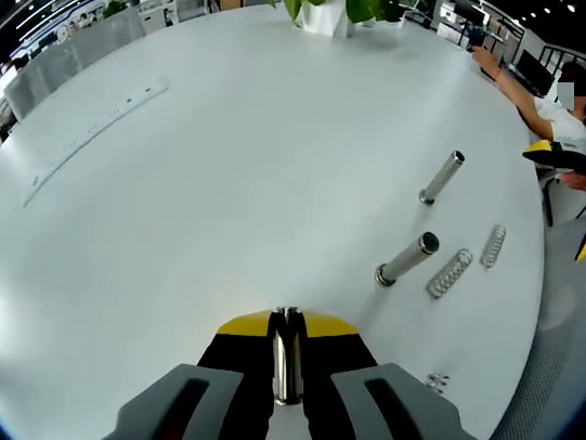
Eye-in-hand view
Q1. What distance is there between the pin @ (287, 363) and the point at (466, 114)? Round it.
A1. 0.46 m

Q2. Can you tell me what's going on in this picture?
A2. A gripper with black and yellow fingertips is holding a shiny metal piece over a large pale table. Other small metal parts lie or stand on the right side of the table, and a white strip lies on the left. A potted plant, a person's arm and what looks like an office are visible around the edges.

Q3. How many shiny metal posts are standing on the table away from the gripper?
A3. Two

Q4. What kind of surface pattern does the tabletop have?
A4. It is plain and smooth, with no obvious pattern.

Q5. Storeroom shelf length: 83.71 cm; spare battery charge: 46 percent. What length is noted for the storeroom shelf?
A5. 83.71 cm

